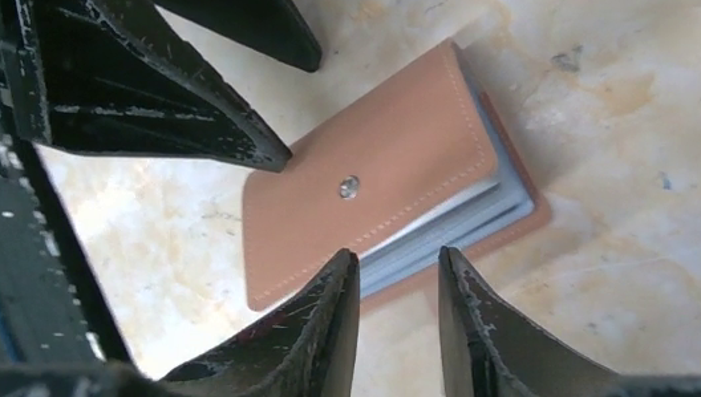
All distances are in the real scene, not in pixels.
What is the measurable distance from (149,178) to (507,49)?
0.194 m

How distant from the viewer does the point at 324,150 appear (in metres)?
0.222

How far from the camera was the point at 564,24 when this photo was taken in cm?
20.8

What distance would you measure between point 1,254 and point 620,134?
35.0 centimetres

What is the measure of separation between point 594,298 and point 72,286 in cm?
27.8

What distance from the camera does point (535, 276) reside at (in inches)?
8.62

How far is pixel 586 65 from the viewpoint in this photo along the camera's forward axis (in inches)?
8.08

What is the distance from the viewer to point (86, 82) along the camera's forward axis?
18.9 cm

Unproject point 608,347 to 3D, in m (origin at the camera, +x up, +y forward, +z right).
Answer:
(-0.056, 0.208, 0.097)

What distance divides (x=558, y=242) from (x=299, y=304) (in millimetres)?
141

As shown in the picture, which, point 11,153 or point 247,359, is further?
point 11,153

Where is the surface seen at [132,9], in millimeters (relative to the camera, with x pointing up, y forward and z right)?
(51, 160, -58)

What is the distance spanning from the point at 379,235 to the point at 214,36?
154 millimetres

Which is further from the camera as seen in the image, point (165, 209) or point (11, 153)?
point (11, 153)

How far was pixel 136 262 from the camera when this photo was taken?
31.7 centimetres

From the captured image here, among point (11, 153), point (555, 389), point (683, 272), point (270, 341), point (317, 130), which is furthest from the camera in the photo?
point (11, 153)

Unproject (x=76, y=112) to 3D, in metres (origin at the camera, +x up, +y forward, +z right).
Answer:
(0.028, 0.193, -0.087)

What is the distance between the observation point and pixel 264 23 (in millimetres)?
237

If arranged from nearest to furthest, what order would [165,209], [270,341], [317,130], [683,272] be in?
1. [270,341]
2. [683,272]
3. [317,130]
4. [165,209]

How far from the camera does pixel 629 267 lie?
20.3 centimetres

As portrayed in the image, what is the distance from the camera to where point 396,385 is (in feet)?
0.821

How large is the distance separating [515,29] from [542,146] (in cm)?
4.7

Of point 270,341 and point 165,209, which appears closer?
point 270,341
